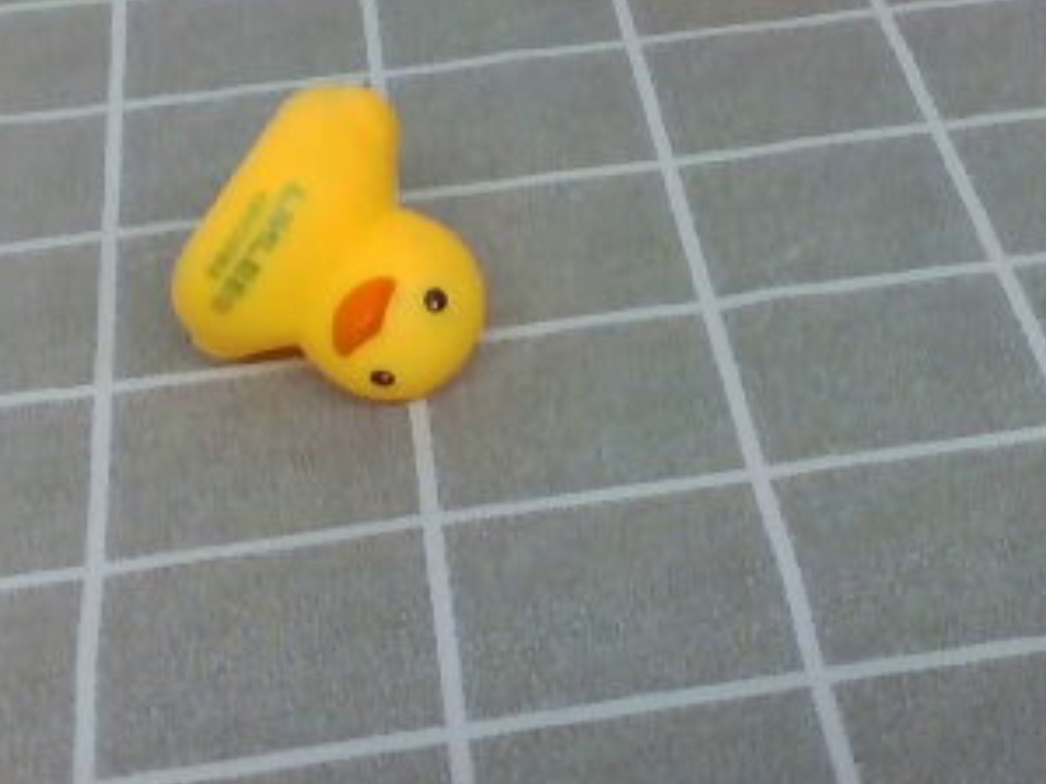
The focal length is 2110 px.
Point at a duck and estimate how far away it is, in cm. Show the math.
Pixel: (306, 260)
Edge pixels: (229, 180), (473, 349)
Apparent span = sqrt((473 - 229)**2 + (349 - 180)**2) = 297 px
Physical span ~ 4.5 cm
Depth = focal length * physical span / apparent span = 2110 * 4.5 / 297 = 32.0 cm
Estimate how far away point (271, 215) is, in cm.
31.3
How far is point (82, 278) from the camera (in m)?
0.364
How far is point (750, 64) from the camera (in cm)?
40.2
